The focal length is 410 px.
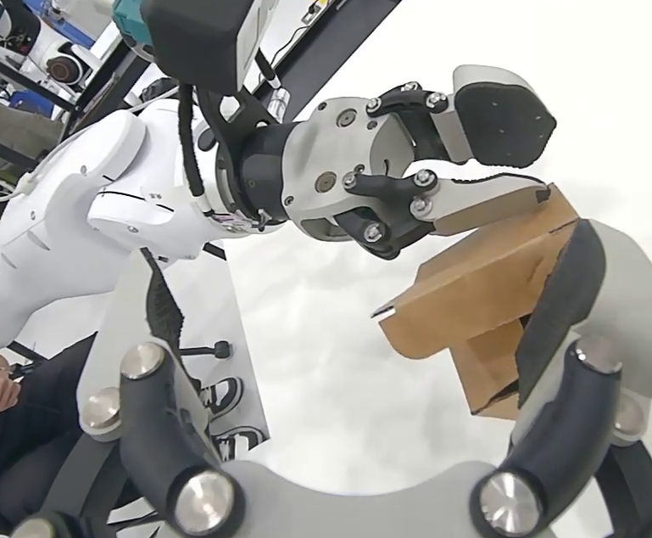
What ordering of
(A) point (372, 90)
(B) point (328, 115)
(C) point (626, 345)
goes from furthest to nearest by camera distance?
(A) point (372, 90) → (B) point (328, 115) → (C) point (626, 345)

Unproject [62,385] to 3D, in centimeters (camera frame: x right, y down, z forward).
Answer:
(-54.5, 23.9, 93.0)

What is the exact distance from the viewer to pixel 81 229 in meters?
0.30

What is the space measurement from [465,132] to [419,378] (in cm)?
18.5

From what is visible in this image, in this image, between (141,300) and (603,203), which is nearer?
(141,300)

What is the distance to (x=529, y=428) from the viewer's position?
0.07m

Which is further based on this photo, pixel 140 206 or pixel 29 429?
pixel 29 429

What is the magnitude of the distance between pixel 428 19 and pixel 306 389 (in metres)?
0.41

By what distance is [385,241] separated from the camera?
0.19 metres

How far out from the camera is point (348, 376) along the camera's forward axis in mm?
345

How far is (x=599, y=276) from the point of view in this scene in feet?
0.26

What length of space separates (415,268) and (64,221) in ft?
0.83

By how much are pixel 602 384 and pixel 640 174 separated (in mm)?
239

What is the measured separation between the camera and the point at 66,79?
5.319 feet

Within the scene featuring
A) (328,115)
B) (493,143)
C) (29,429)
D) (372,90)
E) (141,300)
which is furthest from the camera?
(29,429)

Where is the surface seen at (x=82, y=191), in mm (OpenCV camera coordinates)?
(-163, -50, 280)

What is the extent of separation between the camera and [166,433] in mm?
75

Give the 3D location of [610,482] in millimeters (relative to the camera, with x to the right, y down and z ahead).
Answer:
(56, 43, 81)

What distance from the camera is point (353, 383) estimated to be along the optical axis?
340 millimetres

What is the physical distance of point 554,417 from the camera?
0.230 ft

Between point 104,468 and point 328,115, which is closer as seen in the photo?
point 104,468

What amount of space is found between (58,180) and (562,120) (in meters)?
0.36

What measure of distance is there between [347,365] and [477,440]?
12.0cm
